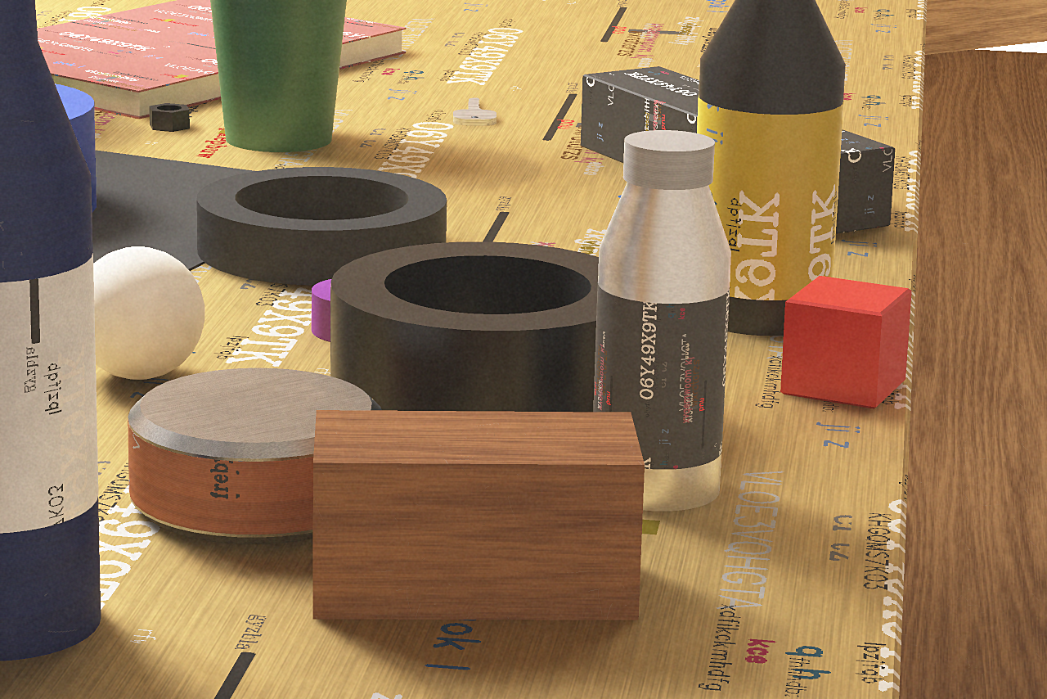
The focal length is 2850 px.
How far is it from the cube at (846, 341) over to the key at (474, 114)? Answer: approx. 47.5 centimetres
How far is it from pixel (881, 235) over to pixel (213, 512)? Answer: approx. 48.1 centimetres
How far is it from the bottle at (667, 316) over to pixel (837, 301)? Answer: approx. 14.7 centimetres
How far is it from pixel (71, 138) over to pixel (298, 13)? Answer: approx. 59.9 centimetres
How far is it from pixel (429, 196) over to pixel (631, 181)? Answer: approx. 32.1 centimetres
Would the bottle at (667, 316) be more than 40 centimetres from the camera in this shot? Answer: yes
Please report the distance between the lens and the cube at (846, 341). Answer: approx. 106.8 centimetres
